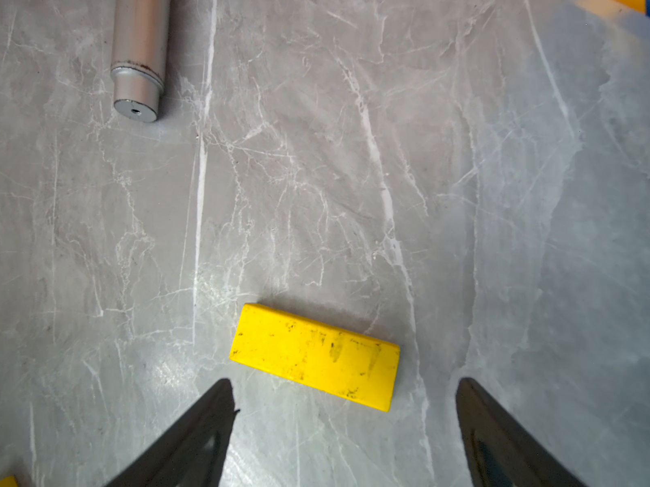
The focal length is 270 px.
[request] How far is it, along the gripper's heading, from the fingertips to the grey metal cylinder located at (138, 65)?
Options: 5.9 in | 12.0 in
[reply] 5.9 in
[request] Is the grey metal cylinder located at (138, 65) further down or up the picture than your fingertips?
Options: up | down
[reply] up
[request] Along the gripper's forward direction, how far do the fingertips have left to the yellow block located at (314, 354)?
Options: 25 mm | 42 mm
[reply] 42 mm
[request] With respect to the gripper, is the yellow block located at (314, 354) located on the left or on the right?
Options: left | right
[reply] left
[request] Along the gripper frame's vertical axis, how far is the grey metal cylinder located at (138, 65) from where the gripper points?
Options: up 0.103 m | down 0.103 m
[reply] up 0.103 m
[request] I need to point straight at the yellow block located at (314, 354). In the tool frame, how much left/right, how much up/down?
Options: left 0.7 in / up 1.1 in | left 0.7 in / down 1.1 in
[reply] left 0.7 in / down 1.1 in
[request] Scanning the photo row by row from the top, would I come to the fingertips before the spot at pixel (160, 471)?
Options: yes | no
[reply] yes
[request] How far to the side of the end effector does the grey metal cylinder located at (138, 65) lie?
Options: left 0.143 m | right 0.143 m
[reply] left 0.143 m
